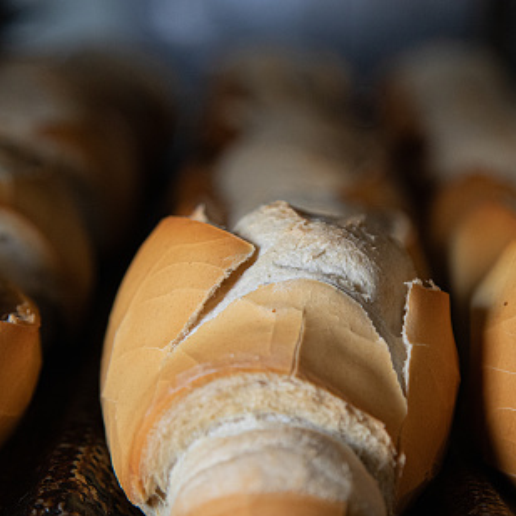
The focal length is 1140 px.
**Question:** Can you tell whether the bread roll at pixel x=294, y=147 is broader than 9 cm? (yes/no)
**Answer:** No.

